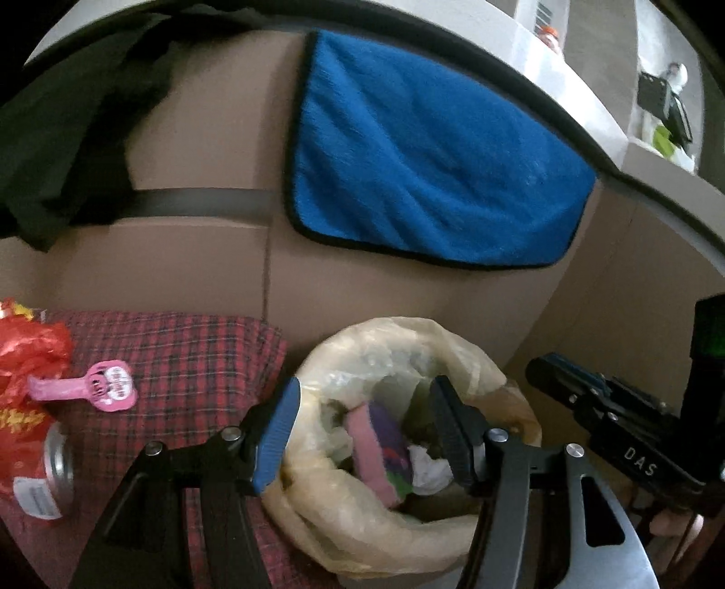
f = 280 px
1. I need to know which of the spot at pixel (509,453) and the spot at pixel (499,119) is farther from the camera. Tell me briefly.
Looks like the spot at pixel (499,119).
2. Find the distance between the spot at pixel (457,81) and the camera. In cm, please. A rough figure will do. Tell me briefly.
Depth: 15 centimeters.
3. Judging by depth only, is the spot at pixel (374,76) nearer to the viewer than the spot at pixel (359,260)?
Yes
